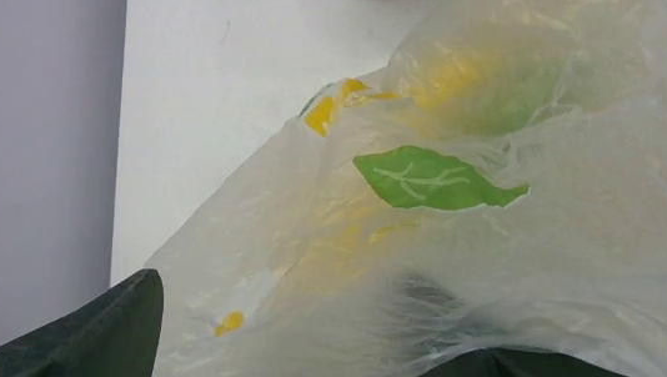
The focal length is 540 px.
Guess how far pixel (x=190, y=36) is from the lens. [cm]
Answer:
It's roughly 53.4 cm from the lens.
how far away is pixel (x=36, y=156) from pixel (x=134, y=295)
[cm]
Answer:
I get 56.0 cm.
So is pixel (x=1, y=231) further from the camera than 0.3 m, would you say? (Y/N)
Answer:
Y
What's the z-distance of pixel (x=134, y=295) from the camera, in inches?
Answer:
Looks like 4.7 in.
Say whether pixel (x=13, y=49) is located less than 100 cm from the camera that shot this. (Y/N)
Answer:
Y
